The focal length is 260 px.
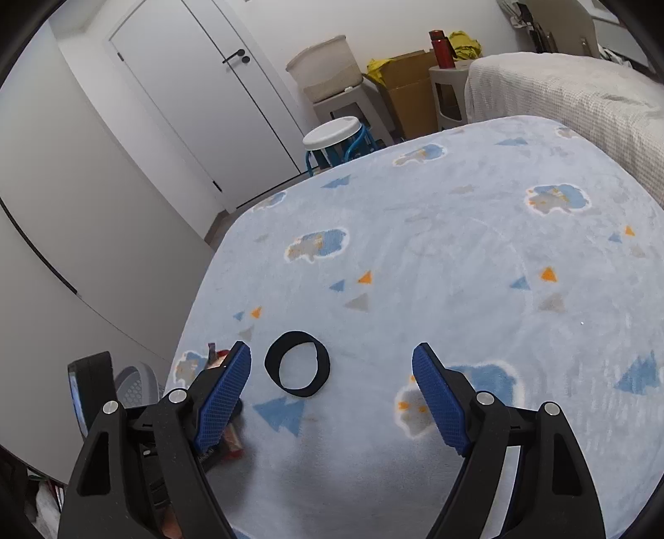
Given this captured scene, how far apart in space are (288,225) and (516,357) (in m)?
0.35

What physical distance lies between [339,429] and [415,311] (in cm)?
11.0

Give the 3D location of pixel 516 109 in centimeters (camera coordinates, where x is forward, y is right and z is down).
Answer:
(40.8, 44.4, -39.6)

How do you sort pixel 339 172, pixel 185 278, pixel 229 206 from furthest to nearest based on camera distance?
pixel 229 206 → pixel 185 278 → pixel 339 172

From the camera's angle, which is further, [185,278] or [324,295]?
[185,278]

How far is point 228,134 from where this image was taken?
4.944 feet

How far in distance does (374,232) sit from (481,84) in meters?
0.67

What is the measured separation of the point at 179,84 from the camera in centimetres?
117.7

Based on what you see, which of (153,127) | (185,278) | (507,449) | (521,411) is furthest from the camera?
(153,127)

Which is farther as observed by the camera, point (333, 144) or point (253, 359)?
point (333, 144)

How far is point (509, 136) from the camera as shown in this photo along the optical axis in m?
0.29

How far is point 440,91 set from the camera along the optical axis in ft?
2.92

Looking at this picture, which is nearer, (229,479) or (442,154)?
(229,479)

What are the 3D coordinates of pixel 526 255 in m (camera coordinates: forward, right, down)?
(0.177, 0.169, -0.014)

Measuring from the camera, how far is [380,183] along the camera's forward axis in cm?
35.1

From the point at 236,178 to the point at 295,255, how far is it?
5.709ft

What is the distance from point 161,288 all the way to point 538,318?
942mm

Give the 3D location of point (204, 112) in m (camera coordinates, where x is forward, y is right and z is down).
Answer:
(1.364, -0.872, -1.091)

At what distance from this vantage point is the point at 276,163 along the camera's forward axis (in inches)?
67.05

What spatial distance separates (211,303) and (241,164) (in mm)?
1652

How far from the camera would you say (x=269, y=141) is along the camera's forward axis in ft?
5.16

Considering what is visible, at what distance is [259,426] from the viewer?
0.615 ft

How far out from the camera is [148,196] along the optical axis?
750mm
